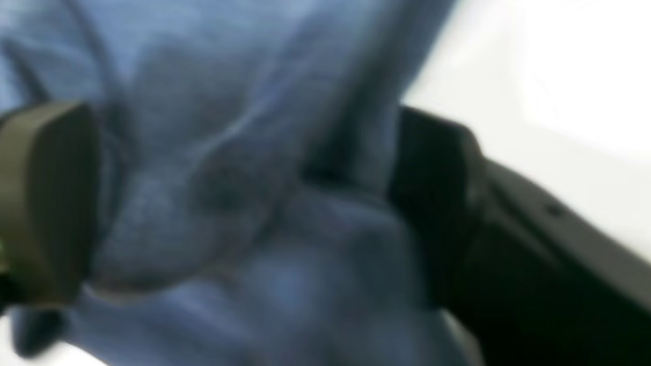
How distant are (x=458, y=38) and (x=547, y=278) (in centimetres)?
7.4

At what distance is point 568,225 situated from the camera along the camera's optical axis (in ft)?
0.24

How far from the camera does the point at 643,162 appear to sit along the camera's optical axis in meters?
0.12

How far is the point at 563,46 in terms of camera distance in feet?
0.41

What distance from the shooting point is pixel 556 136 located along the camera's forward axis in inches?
5.03

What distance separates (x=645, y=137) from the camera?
0.400ft

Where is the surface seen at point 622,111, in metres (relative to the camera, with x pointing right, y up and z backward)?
(0.066, 0.017, -0.123)

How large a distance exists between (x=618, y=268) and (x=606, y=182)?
65 millimetres

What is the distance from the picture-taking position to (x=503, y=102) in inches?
5.18

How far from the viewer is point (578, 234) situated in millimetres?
73

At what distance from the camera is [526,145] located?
0.13 meters

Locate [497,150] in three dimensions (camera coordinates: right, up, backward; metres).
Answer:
(0.042, 0.009, -0.132)

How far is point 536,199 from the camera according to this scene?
0.08 metres

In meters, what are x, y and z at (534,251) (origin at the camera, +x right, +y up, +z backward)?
(0.027, -0.009, -0.072)
